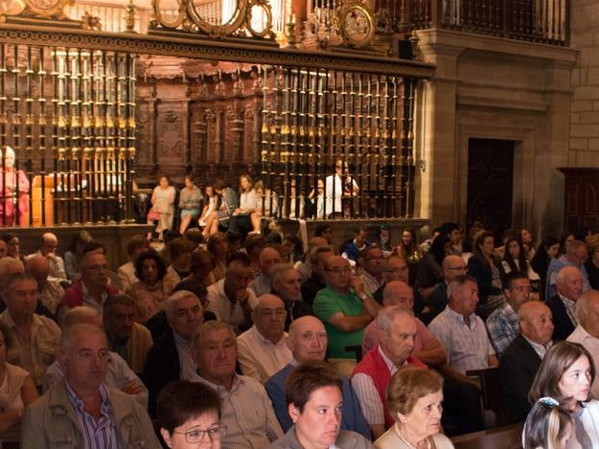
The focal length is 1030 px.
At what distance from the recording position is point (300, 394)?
3170 mm

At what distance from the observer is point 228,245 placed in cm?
858

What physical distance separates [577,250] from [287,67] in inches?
177

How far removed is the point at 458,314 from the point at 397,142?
6.94 metres

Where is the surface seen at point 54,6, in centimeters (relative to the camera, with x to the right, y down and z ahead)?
(-230, -206, 1020)

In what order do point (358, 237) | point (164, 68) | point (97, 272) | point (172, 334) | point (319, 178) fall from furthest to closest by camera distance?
point (164, 68), point (319, 178), point (358, 237), point (97, 272), point (172, 334)

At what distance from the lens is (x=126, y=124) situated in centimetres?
1084

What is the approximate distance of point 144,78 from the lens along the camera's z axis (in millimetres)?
15401

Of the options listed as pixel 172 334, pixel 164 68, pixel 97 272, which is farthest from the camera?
pixel 164 68

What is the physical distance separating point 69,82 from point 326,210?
327 centimetres

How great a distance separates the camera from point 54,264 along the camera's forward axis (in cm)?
835

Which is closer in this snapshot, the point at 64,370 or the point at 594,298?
the point at 64,370

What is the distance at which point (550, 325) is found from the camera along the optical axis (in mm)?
4883

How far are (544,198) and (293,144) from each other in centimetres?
397

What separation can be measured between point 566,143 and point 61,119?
6.91 meters

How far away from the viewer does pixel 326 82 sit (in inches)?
478

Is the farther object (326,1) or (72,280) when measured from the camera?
(326,1)

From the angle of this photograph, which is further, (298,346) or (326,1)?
(326,1)

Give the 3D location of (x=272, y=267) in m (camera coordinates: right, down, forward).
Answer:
(-0.16, 0.26, 6.27)

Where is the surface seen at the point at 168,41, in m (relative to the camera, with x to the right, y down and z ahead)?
(-1.31, -1.85, 10.76)

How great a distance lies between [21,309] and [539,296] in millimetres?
4793

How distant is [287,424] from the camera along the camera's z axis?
4.27 metres

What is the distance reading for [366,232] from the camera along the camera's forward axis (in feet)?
36.4
